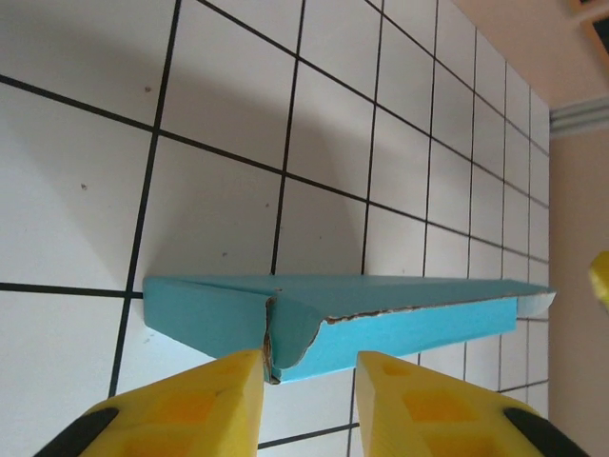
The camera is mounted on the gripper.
**Tell me how far into the scene point (350,195) sits, measured from the camera. I need it in cm. A rough figure will do. Spell it out.**
thirty-four centimetres

**Need to know the nearer one: point (75,407) or point (530,149).**
point (75,407)

**What distance is point (70,35) from the camera at in cm? A rough figure will do. Spell it out.**
twenty centimetres

